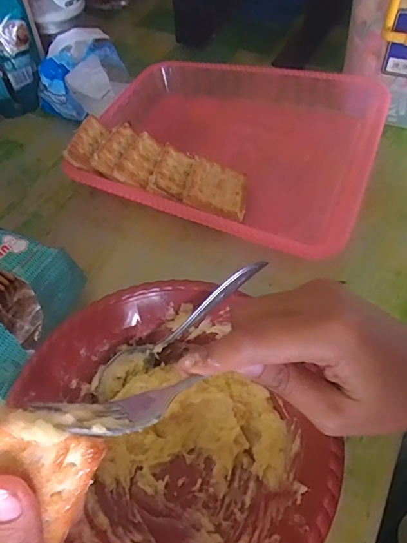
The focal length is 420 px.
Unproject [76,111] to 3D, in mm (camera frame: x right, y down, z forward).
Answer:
(-163, -206, 545)

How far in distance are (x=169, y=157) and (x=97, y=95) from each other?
19.4cm

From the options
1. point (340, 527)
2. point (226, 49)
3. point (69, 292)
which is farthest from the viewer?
point (226, 49)

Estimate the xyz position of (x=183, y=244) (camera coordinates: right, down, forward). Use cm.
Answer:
(-2.2, -2.9, 45.2)

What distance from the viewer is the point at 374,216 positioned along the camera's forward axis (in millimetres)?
462

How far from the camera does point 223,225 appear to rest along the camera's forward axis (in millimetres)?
414

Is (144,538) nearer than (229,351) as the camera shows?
No

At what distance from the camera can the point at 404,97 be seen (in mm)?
502

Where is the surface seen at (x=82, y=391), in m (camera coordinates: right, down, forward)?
(-0.094, 0.093, 0.329)

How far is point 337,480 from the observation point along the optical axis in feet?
0.804

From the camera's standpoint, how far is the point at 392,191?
479 millimetres

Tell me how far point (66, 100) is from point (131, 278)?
264 mm

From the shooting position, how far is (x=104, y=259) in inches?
17.50

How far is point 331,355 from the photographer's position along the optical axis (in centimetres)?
19.4

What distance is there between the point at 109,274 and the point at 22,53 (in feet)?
1.117

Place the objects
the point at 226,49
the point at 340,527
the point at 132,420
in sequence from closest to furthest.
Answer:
the point at 132,420 → the point at 340,527 → the point at 226,49

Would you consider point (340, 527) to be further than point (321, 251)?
No

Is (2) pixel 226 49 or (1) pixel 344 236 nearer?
(1) pixel 344 236

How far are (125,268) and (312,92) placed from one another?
31.4cm

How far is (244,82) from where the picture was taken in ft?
1.789

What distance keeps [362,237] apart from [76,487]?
0.363m

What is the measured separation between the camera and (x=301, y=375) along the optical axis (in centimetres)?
21.2

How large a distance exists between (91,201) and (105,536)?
1.103ft
